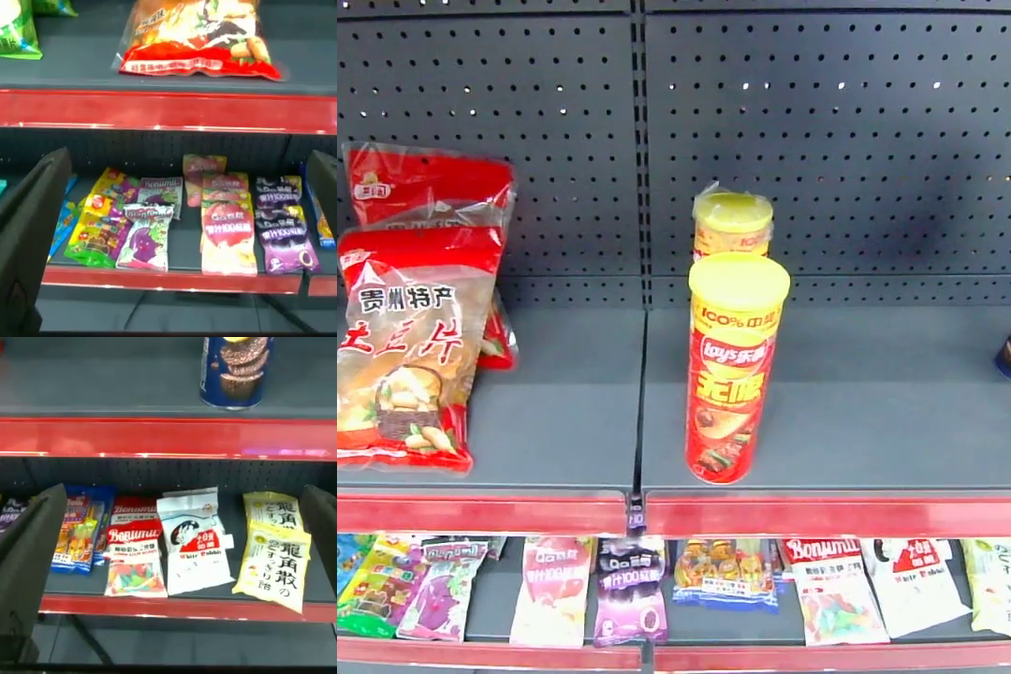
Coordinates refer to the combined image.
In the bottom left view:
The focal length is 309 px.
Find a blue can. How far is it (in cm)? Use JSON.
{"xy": [236, 371], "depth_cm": 27.9}
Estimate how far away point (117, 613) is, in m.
0.637
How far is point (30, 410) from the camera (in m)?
0.318
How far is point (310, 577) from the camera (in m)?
0.647
